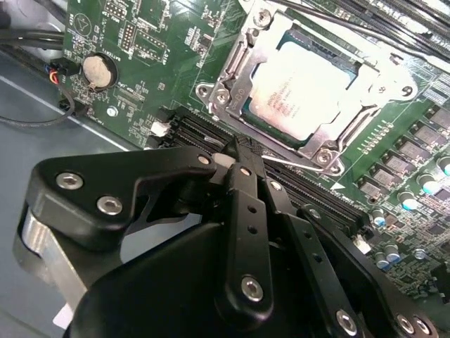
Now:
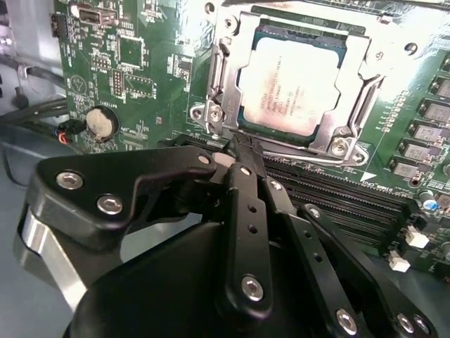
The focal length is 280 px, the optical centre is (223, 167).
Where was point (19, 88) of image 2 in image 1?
[2, 3]
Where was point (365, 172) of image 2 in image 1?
[336, 183]
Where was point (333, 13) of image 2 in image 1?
[356, 40]
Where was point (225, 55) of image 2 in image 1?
[249, 46]
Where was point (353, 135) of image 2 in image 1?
[338, 150]
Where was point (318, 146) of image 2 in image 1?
[306, 152]
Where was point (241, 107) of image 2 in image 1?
[249, 98]
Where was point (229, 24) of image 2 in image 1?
[262, 17]
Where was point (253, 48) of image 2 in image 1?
[277, 48]
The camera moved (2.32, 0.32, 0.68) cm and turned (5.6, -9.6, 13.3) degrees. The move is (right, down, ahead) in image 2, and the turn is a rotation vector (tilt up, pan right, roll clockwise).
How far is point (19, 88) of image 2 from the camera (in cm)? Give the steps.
Same point in image 1: (2, 3)
Lens distortion: small
Corrected for the turn = (2, 3) rotated by (-5.6, 9.6, -13.3) degrees = (53, 94)
Shift in x = 53 - 19 = 34 px
Pixels from centre = 53 - 223 = -170 px
Depth = (focal length · move right - pixels from centre · move ahead) / shift = (280 · 2.32 - (-170) · 0.68) / 34 = (649.6 - (-115.6)) / 34 = 765.2 / 34 = 22.5 cm
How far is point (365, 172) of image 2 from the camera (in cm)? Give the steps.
Same point in image 1: (336, 183)
Lens distortion: small
Corrected for the turn = (336, 183) rotated by (-5.6, 9.6, -13.3) degrees = (400, 178)
Shift in x = 400 - 365 = 35 px
Pixels from centre = 400 - 223 = 177 px
Depth = (focal length · move right - pixels from centre · move ahead) / shift = (280 · 2.32 - 177 · 0.68) / 35 = (649.6 - 120.36) / 35 = 529.24 / 35 = 15.1 cm
